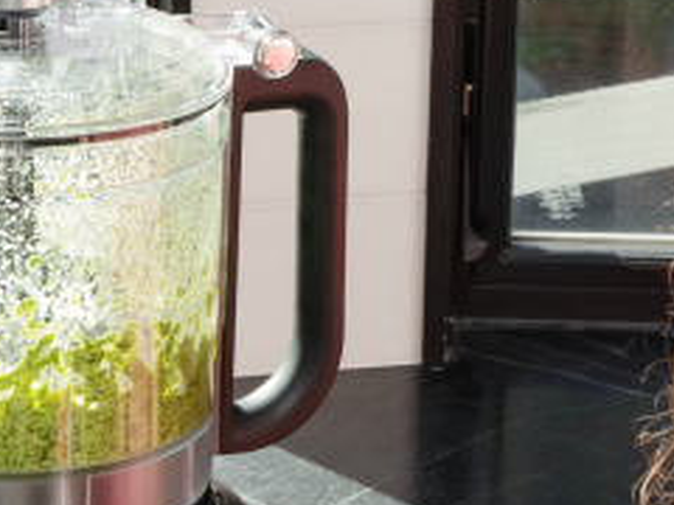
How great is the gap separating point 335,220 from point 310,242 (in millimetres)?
20

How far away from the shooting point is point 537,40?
1.90 metres

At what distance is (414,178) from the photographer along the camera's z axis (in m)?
1.81

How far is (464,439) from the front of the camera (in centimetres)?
167

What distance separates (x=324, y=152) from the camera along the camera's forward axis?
1.04 m

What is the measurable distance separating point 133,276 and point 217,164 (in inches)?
3.1

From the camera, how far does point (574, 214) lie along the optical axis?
1957mm

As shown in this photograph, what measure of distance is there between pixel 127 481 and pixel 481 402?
0.79 meters

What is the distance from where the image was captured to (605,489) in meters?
1.58

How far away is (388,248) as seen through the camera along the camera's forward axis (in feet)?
5.96

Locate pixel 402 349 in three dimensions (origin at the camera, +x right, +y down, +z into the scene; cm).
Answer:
(6, 8, 183)

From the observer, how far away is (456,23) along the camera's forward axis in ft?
5.85

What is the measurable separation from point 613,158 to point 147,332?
40.5 inches

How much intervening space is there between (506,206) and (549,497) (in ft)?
1.35

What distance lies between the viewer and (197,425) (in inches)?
40.9

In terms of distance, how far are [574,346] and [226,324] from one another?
86 centimetres

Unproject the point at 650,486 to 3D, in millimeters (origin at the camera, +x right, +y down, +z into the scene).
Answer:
(225, 170, 1576)

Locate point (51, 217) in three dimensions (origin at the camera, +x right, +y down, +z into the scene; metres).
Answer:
(-0.13, -0.02, 0.94)
